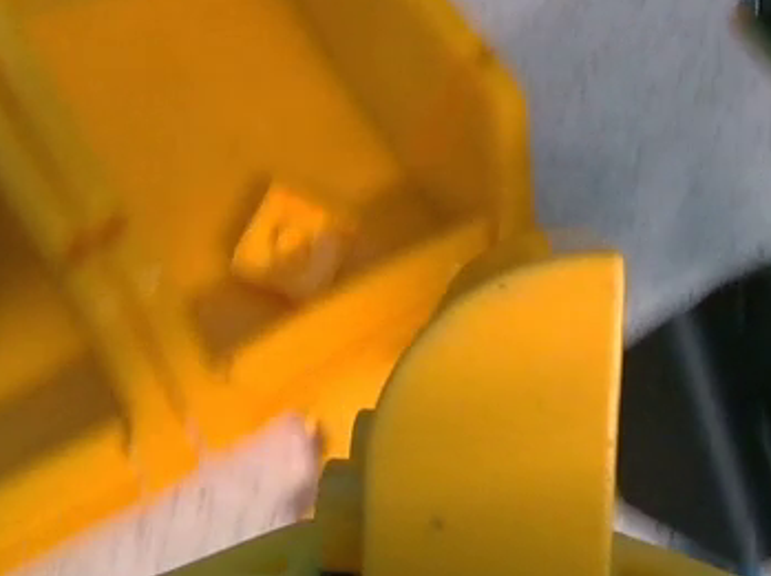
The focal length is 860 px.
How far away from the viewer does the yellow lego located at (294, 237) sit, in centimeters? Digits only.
28.4
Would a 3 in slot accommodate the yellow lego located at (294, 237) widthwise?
Yes.
